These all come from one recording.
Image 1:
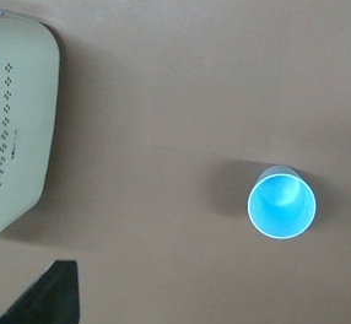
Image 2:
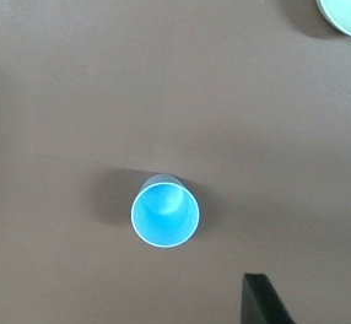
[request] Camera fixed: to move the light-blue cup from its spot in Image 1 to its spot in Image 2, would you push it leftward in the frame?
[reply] Yes
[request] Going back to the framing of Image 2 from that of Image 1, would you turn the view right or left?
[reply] Right
